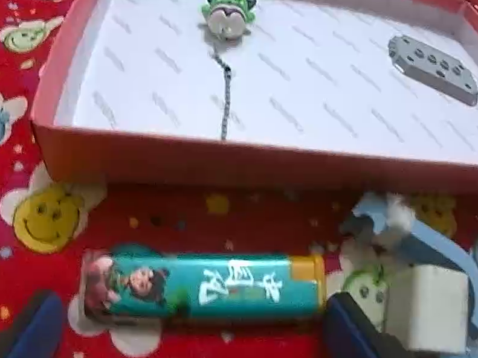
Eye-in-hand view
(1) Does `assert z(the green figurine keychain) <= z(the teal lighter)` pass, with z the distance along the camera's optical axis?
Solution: no
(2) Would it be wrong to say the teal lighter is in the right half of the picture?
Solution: yes
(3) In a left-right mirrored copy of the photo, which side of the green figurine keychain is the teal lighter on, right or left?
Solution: right
